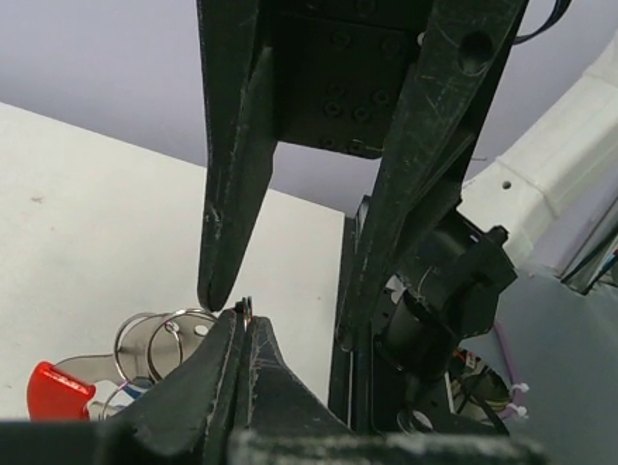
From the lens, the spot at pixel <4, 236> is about 47.6cm away.
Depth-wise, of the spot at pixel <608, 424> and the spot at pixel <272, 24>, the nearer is the spot at pixel <272, 24>.
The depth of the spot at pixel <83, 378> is 17.0cm.
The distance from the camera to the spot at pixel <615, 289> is 78.7cm.
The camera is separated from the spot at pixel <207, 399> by 8.5cm.
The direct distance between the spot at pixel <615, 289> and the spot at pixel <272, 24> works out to 78.0cm.
